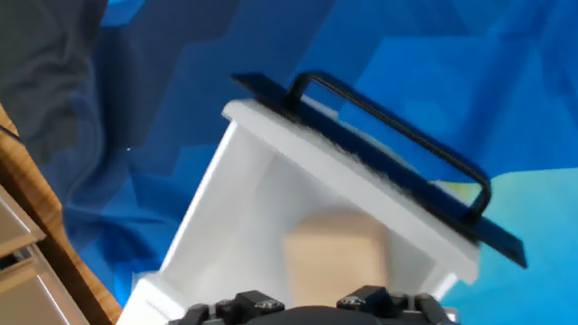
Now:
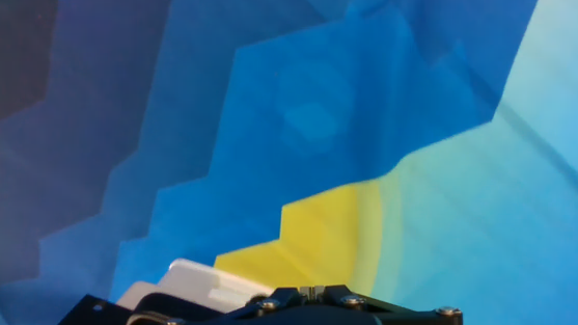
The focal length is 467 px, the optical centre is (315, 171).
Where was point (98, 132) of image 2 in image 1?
hidden
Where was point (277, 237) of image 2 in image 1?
hidden
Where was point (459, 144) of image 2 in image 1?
[553, 177]
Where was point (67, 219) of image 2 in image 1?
[208, 138]
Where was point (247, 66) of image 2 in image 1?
[388, 57]
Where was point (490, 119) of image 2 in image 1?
out of view
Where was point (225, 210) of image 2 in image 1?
hidden
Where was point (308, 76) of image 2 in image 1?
[437, 79]
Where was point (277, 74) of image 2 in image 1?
[411, 70]
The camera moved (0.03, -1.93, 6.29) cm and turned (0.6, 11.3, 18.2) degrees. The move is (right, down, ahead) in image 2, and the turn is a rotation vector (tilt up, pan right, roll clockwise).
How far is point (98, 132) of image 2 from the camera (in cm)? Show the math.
Match in image 1: hidden, so can't triangulate
Estimated depth ≈ 38.7 cm
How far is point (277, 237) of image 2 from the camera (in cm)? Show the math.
Match in image 1: hidden, so can't triangulate
Estimated depth ≈ 40.4 cm
